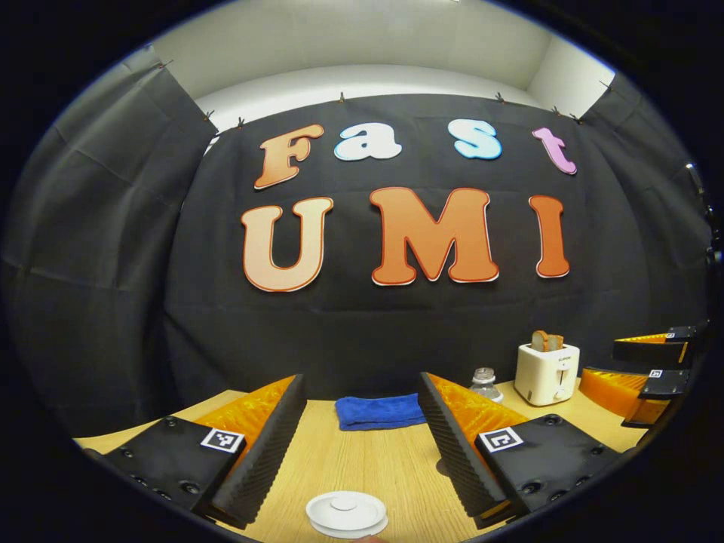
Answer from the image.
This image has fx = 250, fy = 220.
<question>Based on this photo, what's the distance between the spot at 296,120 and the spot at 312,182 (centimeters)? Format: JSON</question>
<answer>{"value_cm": 43.0}</answer>
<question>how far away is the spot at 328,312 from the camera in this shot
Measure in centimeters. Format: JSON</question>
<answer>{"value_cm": 67.8}</answer>
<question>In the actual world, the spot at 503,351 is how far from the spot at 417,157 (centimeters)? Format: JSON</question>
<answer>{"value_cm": 75.4}</answer>
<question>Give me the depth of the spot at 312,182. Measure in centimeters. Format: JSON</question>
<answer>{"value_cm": 76.2}</answer>
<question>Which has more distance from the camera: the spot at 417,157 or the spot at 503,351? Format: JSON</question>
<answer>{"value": "spot at 417,157"}</answer>
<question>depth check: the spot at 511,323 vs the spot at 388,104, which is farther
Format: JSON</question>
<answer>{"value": "spot at 388,104"}</answer>
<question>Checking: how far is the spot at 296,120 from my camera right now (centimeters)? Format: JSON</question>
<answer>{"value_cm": 83.4}</answer>
